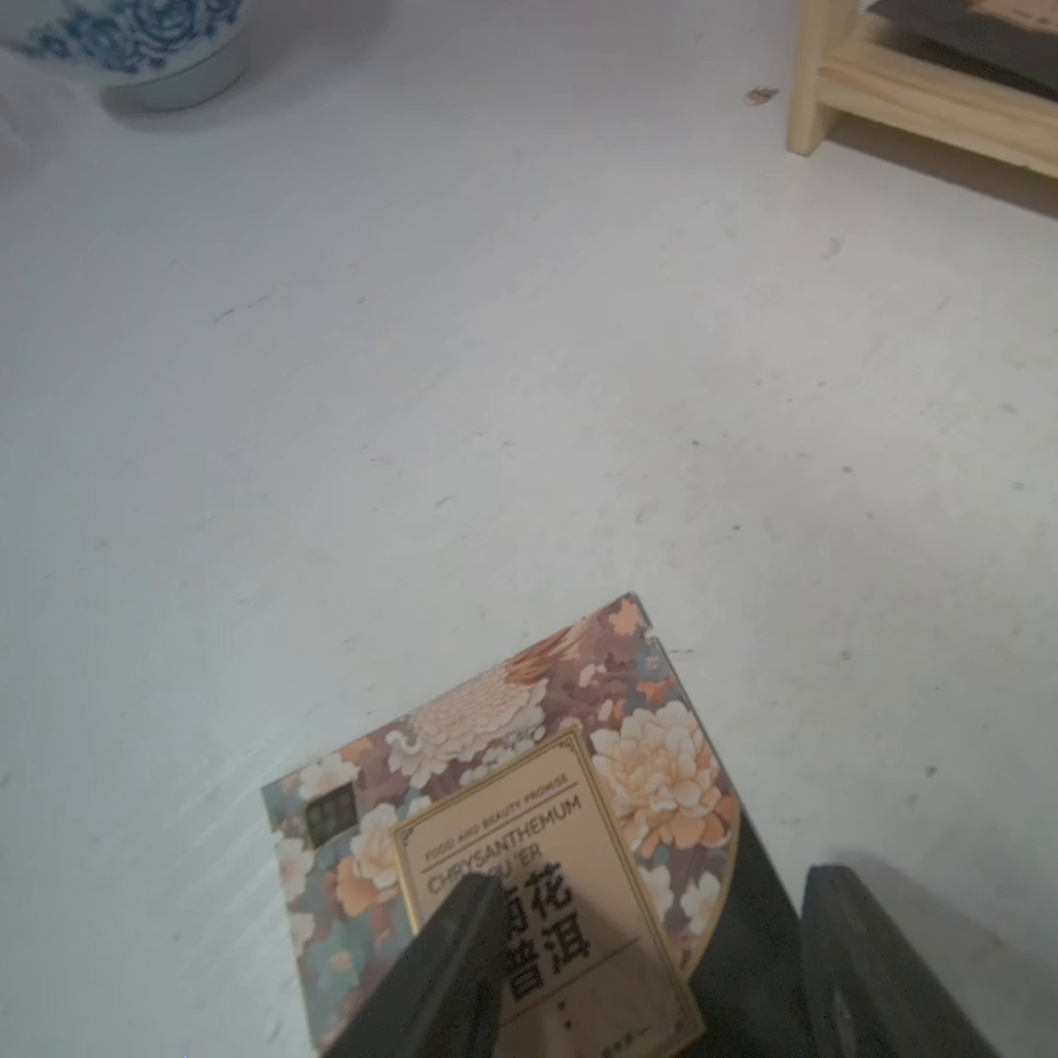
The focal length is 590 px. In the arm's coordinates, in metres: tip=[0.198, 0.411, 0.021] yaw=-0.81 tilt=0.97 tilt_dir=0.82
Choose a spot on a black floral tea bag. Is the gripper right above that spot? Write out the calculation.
Black floral tea bag: pixel (522, 778)
Where the gripper would land: (614, 887)
Gap right in the picture ≈ -0.017 m
Gap up in the picture ≈ 0.017 m
Picture right, in the arm's axes = (cos(yaw), sin(yaw)) = (cos(-0.81), sin(-0.81)) = (0.689, -0.724)
Picture up, in the arm's axes = (-sin(yaw), cos(yaw)) = (0.724, 0.689)
Move = gap right × picture right + gap up × picture up = -0.017 × (0.689, -0.724) + 0.017 × (0.724, 0.689) = (0.001, 0.024) m
Goal = tip + move = (0.198, 0.411) + (0.001, 0.024) = (0.199, 0.435) m
Distance to move = √(0.001² + 0.024²) = 0.024 m
Lined up (within 0.02 m)? 0.024 ≥ 0.02, so no
